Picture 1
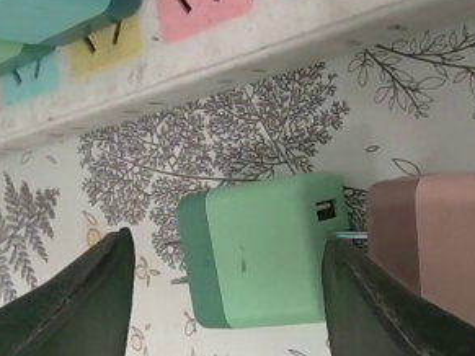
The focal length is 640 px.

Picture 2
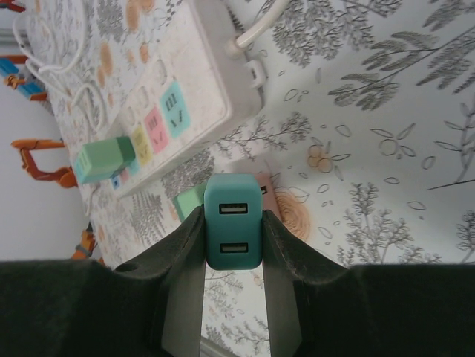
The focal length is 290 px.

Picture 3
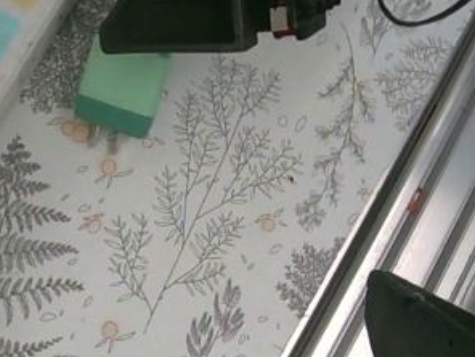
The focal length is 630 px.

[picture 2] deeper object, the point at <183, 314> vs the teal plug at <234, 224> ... teal plug at <234, 224>
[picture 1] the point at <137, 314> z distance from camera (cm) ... 24.7
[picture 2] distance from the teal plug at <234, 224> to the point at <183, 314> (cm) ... 6.1
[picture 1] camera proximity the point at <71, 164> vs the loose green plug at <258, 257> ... loose green plug at <258, 257>
